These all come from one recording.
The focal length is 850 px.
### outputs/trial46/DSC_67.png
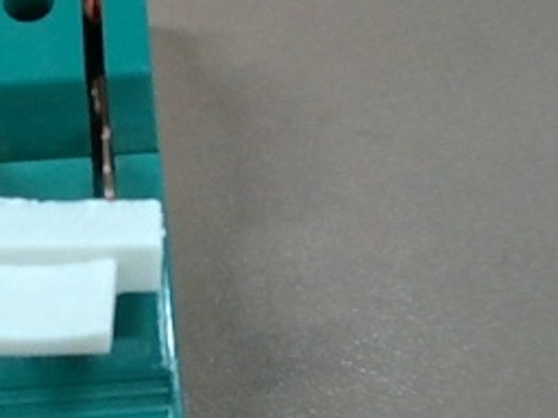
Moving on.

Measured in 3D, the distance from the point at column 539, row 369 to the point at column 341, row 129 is 6.6 centimetres.
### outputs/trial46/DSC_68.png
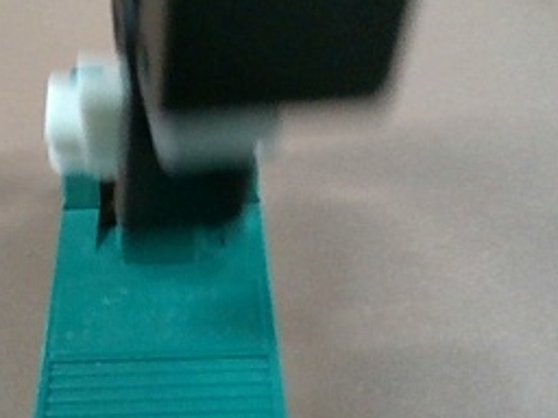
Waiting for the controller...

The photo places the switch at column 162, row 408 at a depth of 14.0 centimetres.
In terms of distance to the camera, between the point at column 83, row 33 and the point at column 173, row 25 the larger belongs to the point at column 83, row 33.
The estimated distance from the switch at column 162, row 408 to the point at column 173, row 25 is 6.7 centimetres.
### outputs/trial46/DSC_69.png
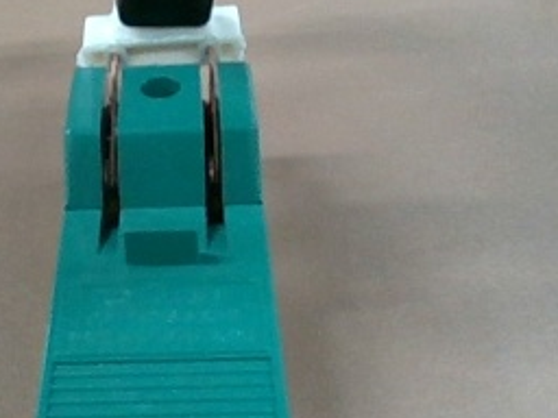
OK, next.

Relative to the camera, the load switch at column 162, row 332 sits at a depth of 15.3 centimetres.
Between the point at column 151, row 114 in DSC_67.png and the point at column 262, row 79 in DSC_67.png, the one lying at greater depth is the point at column 262, row 79 in DSC_67.png.
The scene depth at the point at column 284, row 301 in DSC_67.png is 17.6 centimetres.
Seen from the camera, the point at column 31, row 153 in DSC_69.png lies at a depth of 24.3 centimetres.
